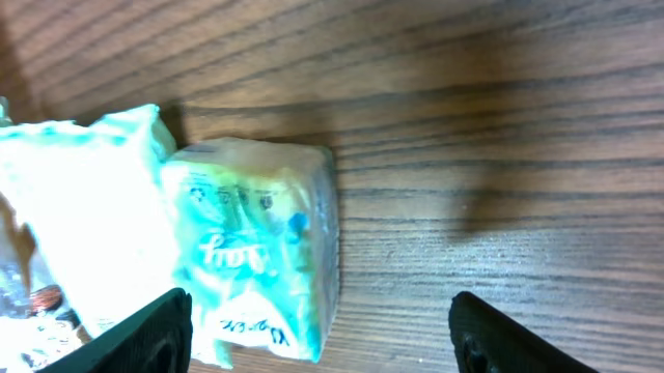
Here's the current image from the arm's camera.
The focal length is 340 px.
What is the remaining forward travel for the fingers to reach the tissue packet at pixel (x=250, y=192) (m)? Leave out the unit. 0.012
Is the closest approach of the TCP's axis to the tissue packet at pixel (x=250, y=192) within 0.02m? no
